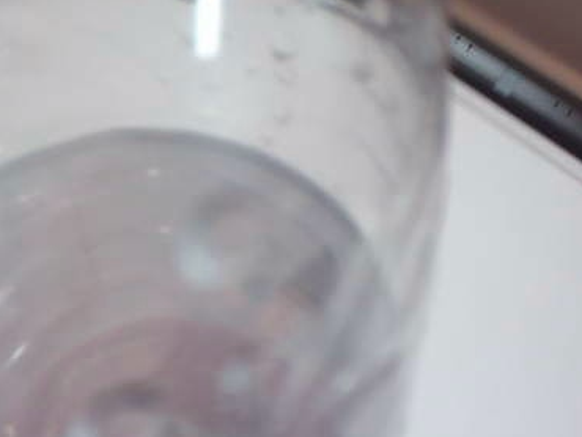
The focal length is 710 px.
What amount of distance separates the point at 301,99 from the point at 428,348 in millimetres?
140

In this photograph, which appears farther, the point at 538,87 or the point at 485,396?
the point at 538,87

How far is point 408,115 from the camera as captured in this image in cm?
38.9

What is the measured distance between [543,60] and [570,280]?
17.1 centimetres

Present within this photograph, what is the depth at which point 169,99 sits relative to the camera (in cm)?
33.2

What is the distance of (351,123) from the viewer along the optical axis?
36.8cm

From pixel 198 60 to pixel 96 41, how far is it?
0.169ft

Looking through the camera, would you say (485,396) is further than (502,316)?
No

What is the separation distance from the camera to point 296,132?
0.349 m

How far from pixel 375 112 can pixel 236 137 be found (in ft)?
0.282

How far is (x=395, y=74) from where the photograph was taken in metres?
0.406

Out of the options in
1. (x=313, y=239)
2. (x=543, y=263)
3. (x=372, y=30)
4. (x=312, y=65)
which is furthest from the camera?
(x=372, y=30)

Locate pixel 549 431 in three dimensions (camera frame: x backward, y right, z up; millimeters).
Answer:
(-293, 99, -82)

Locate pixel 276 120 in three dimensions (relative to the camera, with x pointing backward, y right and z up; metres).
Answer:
(-0.350, -0.007, 0.048)

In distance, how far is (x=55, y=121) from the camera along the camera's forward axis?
0.303 meters

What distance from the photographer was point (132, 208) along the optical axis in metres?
0.293

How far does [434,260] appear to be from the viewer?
12.76 inches

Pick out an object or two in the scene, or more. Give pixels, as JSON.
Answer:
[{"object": "bottle", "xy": [114, 263]}]
